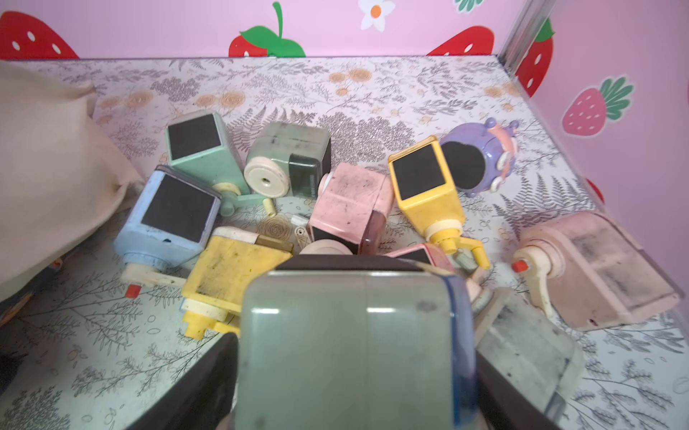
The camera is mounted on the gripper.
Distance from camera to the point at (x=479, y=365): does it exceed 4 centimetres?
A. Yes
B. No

A. Yes

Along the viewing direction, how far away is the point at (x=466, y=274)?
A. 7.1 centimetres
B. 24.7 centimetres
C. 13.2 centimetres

B. 24.7 centimetres

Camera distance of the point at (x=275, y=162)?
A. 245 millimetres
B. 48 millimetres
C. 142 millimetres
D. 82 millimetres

A. 245 millimetres

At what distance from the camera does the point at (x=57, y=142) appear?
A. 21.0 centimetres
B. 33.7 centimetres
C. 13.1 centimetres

A. 21.0 centimetres

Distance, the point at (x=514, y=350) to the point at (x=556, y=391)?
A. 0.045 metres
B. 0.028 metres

B. 0.028 metres

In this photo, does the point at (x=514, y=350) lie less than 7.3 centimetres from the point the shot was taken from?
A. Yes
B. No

B. No

